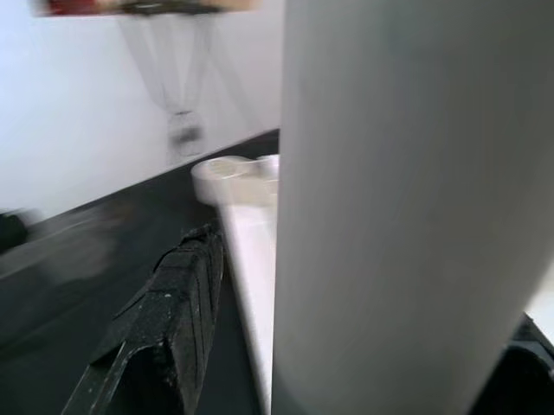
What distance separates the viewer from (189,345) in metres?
0.07

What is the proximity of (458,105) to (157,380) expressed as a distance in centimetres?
6.2

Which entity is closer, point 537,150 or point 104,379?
point 537,150

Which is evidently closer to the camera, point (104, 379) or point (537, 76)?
point (537, 76)

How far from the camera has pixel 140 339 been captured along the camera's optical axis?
60mm

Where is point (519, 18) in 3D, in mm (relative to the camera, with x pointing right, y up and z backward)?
(19, 14, -27)

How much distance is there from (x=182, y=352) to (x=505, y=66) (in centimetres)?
6.4

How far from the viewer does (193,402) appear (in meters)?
0.07

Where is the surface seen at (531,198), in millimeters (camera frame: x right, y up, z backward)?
(25, 0, -34)

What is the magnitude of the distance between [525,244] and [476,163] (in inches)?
0.59

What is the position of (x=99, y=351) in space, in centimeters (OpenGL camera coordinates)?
(-3.1, -2.6, -6.0)

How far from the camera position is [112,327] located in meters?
0.06

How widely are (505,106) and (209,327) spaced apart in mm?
74

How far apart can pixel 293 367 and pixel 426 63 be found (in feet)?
0.16

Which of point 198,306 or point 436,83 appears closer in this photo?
point 436,83

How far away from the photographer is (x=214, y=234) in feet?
0.32

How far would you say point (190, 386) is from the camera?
2.65 inches

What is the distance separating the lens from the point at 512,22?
0.03 metres

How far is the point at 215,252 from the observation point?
9.2cm

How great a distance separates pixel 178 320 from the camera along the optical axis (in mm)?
63
